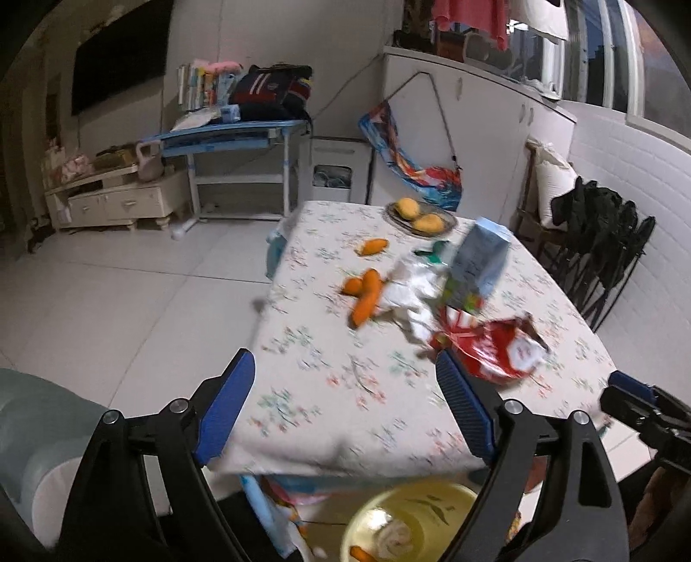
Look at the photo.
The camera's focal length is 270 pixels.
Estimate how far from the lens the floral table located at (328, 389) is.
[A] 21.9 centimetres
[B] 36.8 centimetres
[A] 21.9 centimetres
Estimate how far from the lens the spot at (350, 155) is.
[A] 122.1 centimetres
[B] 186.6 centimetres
[A] 122.1 centimetres
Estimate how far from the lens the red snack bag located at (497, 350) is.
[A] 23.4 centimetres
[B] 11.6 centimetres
[A] 23.4 centimetres
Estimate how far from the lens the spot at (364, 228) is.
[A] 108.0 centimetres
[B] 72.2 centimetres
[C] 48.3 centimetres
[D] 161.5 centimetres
[C] 48.3 centimetres
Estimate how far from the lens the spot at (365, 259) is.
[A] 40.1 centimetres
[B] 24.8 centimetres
[A] 40.1 centimetres
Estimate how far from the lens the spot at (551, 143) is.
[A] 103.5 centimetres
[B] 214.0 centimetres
[A] 103.5 centimetres
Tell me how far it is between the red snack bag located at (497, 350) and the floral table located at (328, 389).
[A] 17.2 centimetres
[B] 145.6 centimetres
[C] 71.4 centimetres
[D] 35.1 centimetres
[A] 17.2 centimetres
